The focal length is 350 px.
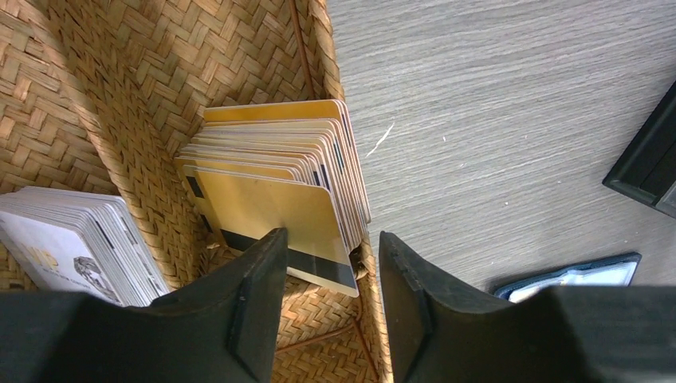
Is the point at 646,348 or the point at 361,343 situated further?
the point at 361,343

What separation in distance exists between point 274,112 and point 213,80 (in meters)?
0.048

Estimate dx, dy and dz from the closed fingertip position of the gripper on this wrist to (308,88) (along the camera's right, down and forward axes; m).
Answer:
(-0.012, -0.073, 0.031)

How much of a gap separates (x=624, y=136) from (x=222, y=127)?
0.278m

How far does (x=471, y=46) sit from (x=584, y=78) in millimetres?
89

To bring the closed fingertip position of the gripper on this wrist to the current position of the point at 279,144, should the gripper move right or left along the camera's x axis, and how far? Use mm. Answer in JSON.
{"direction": "left", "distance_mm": 19}

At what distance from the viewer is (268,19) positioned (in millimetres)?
162

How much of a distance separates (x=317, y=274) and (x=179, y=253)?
6.0 centimetres

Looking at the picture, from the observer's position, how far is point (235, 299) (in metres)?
0.076

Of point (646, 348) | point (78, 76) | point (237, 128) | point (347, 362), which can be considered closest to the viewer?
point (646, 348)

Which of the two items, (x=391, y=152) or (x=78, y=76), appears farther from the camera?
(x=391, y=152)

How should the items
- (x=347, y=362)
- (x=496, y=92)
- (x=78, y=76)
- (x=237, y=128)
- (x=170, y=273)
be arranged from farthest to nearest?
(x=347, y=362), (x=496, y=92), (x=237, y=128), (x=170, y=273), (x=78, y=76)

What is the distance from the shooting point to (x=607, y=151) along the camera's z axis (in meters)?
0.251

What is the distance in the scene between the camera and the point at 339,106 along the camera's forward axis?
0.123 meters

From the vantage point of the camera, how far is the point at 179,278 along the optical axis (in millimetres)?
140

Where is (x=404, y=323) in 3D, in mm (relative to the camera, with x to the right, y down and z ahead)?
(18, 35, 93)

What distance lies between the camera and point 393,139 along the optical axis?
0.205 metres

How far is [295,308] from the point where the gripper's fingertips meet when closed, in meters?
0.112

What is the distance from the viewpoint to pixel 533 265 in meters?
0.286

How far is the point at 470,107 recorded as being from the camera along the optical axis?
20.8cm

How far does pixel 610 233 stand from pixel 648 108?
0.352 ft

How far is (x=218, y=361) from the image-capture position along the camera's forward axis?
0.211ft

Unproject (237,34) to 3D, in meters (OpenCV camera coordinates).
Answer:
(-0.048, -0.074, 0.161)

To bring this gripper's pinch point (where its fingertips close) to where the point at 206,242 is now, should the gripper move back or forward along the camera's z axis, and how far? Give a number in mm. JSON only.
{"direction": "forward", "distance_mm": 33}

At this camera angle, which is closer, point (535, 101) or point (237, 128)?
point (237, 128)

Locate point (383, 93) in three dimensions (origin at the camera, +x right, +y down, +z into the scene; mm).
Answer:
(25, -55, 191)

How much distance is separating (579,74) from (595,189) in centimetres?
9.9
